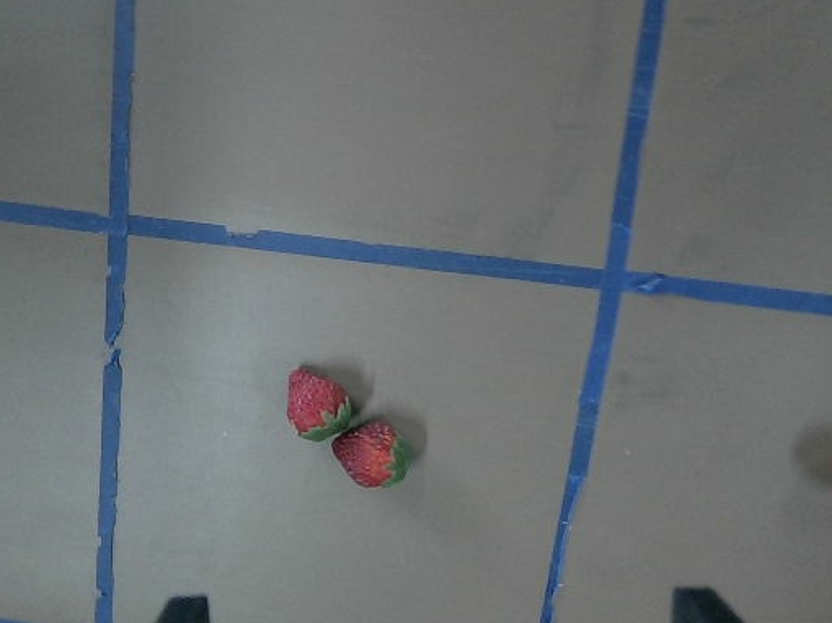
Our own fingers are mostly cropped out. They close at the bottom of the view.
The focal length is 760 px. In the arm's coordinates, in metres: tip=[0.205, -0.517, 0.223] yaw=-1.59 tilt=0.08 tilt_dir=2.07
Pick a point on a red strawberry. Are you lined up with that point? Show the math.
Red strawberry: at (371, 452)
Going straight down, the gripper lands at: (437, 386)
Gap right in the picture ≈ -0.032 m
Gap up in the picture ≈ -0.027 m
Picture right, in the arm's axes = (cos(yaw), sin(yaw)) = (cos(-1.59), sin(-1.59)) = (-0.019, -1.000)
Picture up, in the arm's axes = (-sin(yaw), cos(yaw)) = (1.000, -0.019)
Move = gap right × picture right + gap up × picture up = -0.032 × (-0.019, -1.000) + (-0.027) × (1.000, -0.019) = (-0.026, 0.033) m
Target = tip + move = (0.205, -0.517) + (-0.026, 0.033) = (0.179, -0.484) m
Length of the move = √((-0.026)² + 0.033²) = 0.042 m
Lined up (within 0.02 m)? 0.042 ≥ 0.02, so no
